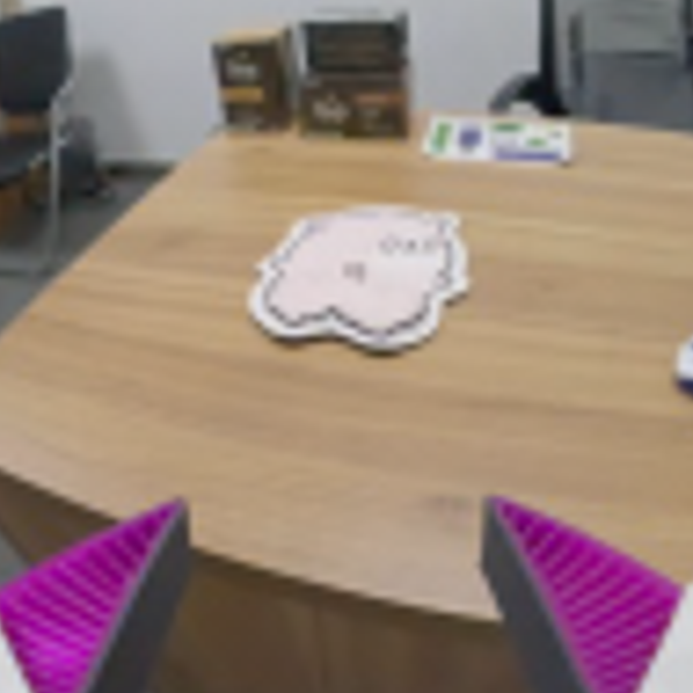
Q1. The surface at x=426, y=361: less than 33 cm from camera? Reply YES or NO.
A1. NO

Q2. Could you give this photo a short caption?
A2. Magenta gripper facing a pink cutout on a table

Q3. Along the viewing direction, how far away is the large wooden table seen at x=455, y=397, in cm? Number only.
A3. 47.7

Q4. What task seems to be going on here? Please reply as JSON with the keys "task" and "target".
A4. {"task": "gripper apparently approaching an item on a table, perhaps to pick it up", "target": "flat pale pink cutout with a white border"}

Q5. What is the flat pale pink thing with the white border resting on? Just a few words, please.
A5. On the wooden table

